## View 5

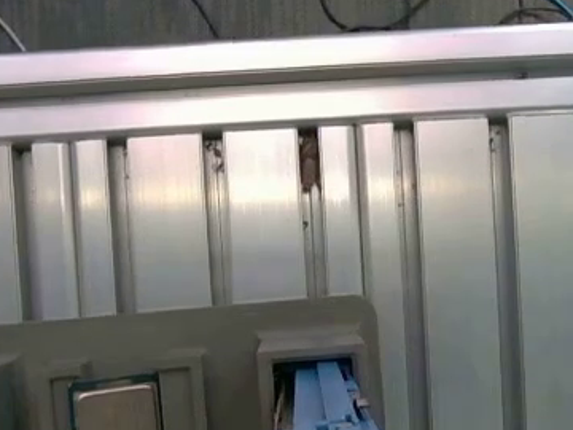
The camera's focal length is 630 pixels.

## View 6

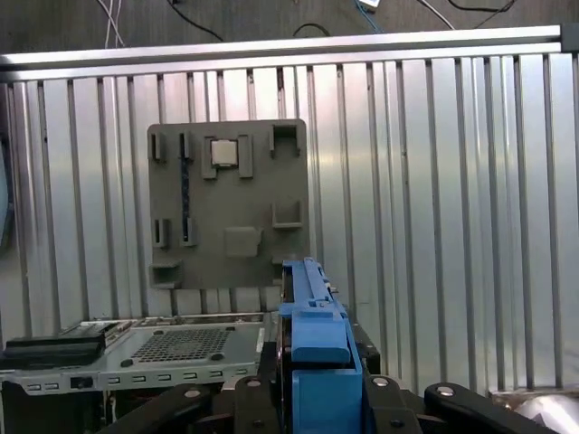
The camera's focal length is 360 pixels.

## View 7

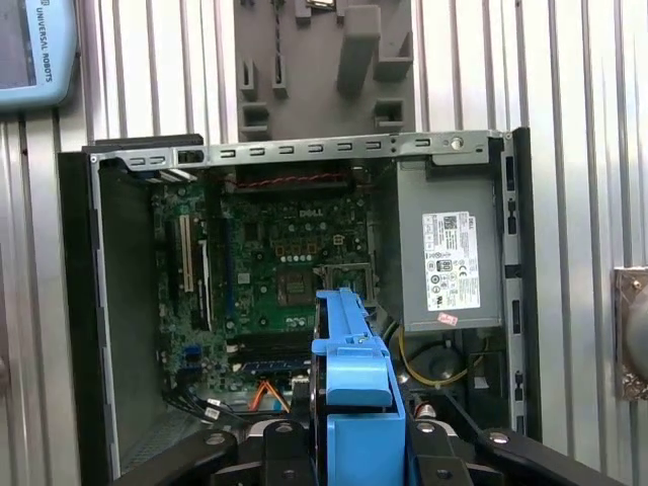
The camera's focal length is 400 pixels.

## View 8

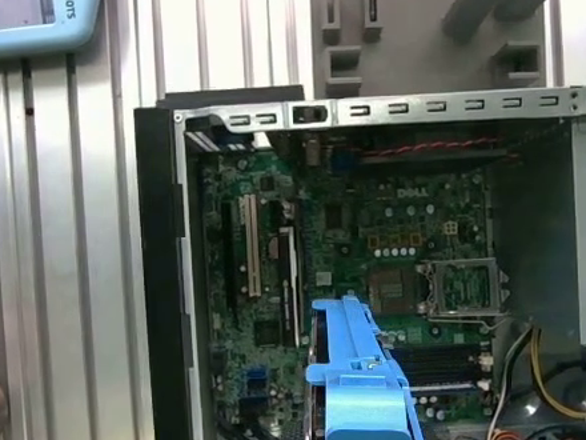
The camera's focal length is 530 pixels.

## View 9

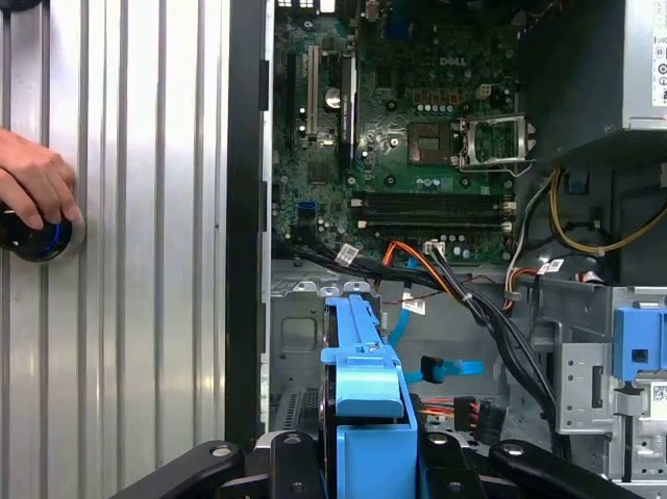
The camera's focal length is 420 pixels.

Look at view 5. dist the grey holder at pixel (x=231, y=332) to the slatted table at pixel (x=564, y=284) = 141 mm
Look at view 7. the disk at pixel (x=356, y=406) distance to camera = 114 mm
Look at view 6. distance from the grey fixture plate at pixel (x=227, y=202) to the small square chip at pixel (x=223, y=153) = 65 mm
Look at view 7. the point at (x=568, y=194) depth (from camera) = 481 mm
